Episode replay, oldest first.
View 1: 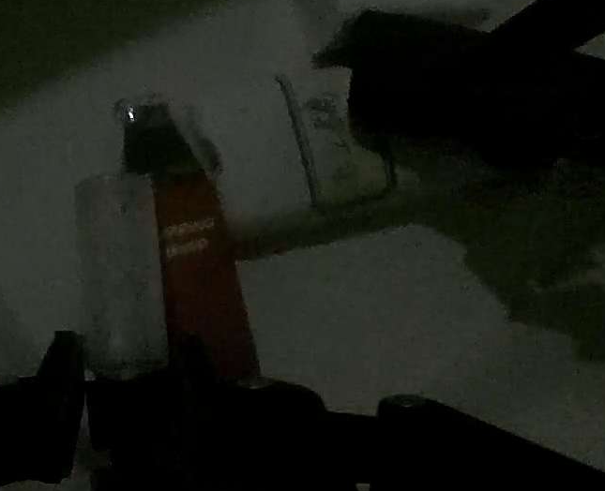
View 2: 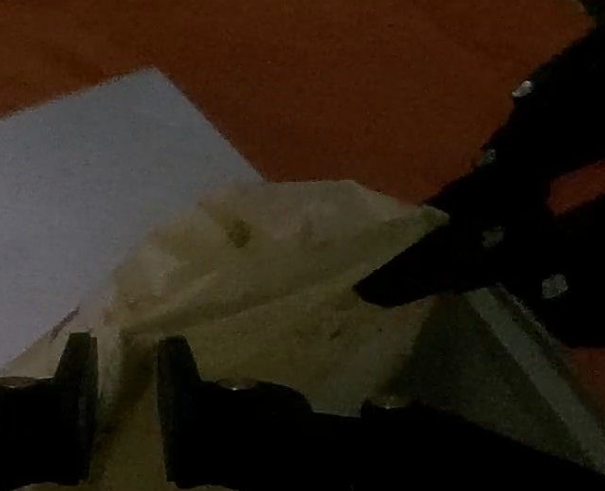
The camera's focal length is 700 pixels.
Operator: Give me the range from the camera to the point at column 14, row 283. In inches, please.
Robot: 15.6
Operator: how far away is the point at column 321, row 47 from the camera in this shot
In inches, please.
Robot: 25.9
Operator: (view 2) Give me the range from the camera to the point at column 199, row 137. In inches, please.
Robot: 19.8
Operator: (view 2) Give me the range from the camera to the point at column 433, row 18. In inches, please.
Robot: 29.5
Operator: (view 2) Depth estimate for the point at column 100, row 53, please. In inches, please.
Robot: 22.7
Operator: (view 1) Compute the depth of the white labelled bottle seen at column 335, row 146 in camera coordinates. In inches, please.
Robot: 7.5
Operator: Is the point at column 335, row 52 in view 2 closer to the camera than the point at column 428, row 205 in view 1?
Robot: Nope
